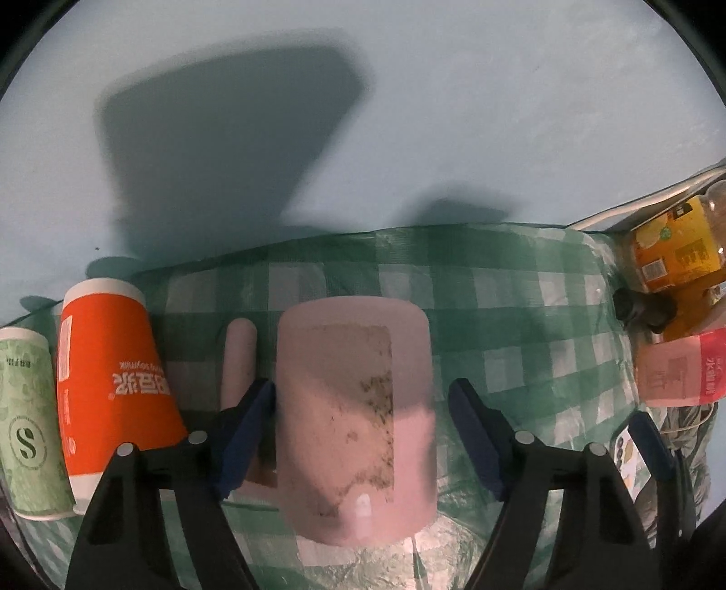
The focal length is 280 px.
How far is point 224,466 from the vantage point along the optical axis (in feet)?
0.205

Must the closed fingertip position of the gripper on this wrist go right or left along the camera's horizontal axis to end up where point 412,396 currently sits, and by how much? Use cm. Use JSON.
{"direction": "right", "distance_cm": 1.7}

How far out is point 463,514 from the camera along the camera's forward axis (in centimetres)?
14.5

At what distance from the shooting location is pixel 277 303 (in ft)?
0.518

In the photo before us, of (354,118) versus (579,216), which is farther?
(579,216)

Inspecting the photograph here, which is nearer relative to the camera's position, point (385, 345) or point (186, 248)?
point (385, 345)

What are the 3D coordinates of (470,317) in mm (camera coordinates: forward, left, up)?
(177, -73, -8)

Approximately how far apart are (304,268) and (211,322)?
0.215 ft

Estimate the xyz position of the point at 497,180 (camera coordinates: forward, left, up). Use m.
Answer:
(0.135, -0.079, 0.072)

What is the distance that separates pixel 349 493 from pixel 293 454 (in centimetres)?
2.4

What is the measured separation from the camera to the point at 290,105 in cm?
7.2

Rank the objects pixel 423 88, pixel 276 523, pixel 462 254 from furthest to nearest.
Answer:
pixel 462 254 → pixel 276 523 → pixel 423 88

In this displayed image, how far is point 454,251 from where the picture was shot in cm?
18.4

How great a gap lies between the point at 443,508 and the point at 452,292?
0.149 meters

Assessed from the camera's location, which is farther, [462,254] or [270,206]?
[462,254]

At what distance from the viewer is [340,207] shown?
144 mm

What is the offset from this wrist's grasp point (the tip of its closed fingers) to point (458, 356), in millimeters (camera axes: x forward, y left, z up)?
(39, -63, 2)

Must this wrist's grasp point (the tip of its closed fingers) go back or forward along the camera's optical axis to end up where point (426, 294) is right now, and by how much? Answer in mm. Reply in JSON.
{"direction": "forward", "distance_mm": 45}

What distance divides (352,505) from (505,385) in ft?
0.473

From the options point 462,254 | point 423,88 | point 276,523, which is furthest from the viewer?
point 462,254

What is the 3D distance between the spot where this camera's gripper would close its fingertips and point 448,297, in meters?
0.085

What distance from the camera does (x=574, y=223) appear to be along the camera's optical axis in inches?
8.08

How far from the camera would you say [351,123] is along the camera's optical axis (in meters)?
0.086

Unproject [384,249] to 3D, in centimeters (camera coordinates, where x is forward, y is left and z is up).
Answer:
(17.6, -1.5, 3.6)

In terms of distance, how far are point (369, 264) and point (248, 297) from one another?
0.076 m

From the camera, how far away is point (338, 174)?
11.6 centimetres

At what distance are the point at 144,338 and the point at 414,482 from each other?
0.140 meters
